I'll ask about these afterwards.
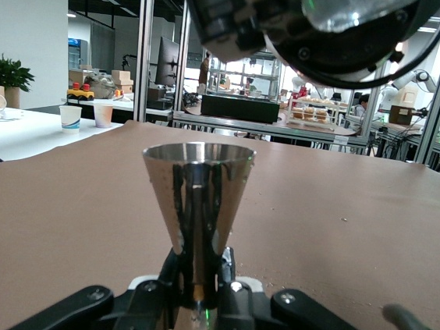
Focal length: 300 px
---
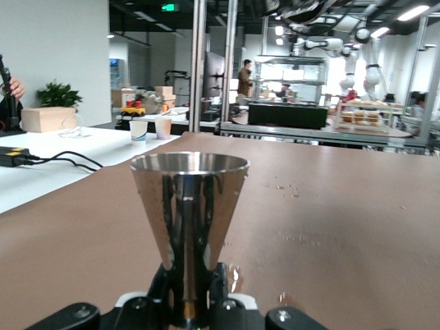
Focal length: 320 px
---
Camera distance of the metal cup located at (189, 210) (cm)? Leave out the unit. 10
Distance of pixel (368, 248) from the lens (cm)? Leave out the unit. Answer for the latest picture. 47
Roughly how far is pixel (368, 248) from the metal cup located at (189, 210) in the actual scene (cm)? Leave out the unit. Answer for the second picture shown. 44
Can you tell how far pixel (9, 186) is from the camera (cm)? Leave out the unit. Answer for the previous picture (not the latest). 52
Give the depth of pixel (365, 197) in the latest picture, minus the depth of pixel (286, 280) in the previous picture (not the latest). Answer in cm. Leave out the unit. 34
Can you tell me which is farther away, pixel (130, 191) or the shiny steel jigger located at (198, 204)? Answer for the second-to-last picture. pixel (130, 191)
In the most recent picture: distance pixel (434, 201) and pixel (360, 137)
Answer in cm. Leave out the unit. 125
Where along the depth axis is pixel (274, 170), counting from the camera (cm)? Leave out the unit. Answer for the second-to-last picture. 83
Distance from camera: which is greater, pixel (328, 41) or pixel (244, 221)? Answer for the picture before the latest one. pixel (244, 221)
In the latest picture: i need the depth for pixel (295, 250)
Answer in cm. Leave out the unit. 44
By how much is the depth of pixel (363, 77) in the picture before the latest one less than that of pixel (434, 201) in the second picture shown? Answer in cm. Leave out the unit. 48
